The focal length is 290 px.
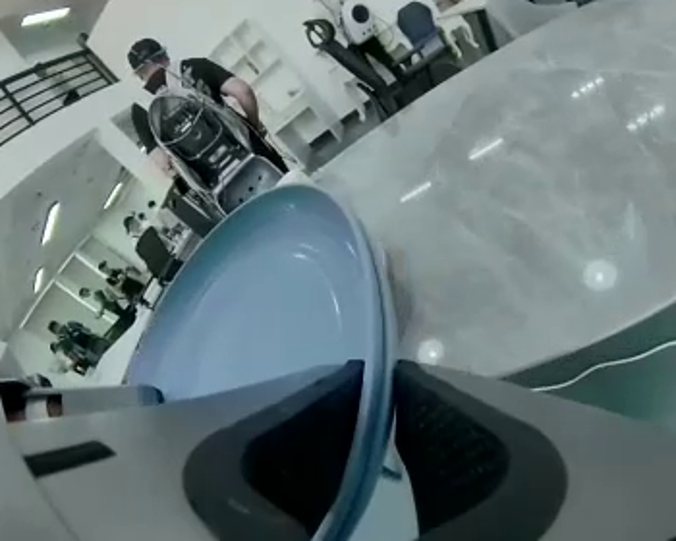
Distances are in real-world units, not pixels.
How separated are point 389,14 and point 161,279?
150.28 inches

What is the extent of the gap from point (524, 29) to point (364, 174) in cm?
74.9

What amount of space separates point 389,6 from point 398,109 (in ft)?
7.99

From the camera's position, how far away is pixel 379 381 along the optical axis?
10.7cm

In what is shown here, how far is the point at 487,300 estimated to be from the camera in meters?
0.26

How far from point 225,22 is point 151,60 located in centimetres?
275.9

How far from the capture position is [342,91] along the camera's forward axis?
10.902 ft

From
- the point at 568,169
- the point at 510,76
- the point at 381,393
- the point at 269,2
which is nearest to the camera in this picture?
the point at 381,393

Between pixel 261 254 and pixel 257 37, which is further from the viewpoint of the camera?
pixel 257 37

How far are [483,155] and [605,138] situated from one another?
0.17 meters

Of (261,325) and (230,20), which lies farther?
(230,20)

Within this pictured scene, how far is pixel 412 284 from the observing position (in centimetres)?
33.6

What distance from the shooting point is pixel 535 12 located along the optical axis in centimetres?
64.2

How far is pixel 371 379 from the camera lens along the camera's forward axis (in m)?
0.11

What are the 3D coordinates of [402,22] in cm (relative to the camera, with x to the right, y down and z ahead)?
(67.8, -286.1, 256.9)

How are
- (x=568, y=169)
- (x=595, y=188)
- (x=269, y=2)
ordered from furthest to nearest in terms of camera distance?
(x=269, y=2) → (x=568, y=169) → (x=595, y=188)

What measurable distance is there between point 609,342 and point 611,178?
0.563 ft

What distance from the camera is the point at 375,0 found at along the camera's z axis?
2.54 meters

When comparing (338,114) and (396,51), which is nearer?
(396,51)

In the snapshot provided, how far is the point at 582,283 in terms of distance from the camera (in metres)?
0.20

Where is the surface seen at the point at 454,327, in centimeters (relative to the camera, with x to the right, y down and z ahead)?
(11.1, 5.8, 26.9)

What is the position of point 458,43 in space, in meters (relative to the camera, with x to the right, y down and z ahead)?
(1.379, -2.666, 2.598)

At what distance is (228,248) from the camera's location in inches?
8.85
